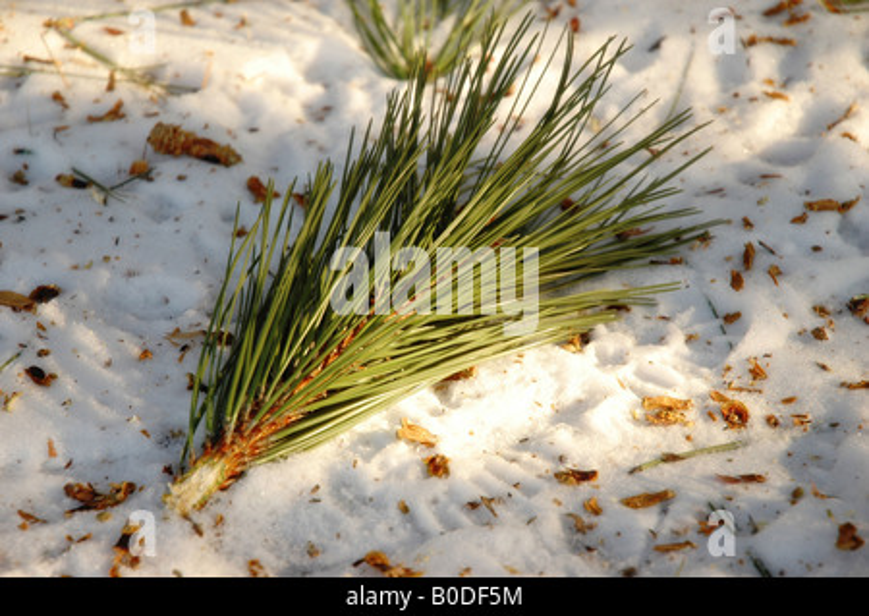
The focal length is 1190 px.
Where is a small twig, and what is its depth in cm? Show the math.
Pixel: (688, 454)
Endpoints: (628, 472), (744, 441)
Span in the image = √((744 − 628)² + (472 − 441)²) = 120 px
Physical span ≈ 3.9 cm
Depth = focal length × physical span ÷ span in the image = 1190 × 3.9 ÷ 120 = 38.7 cm
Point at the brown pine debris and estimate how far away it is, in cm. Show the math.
Pixel: (190, 145)
Endpoints: (149, 134), (240, 159)
Span in the image = √((240 − 149)² + (159 − 134)²) = 94 px
Physical span ≈ 3.8 cm
Depth = focal length × physical span ÷ span in the image = 1190 × 3.8 ÷ 94 = 48.1 cm
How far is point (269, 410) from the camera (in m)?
0.364
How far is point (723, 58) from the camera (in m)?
0.509
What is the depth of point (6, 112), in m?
0.488
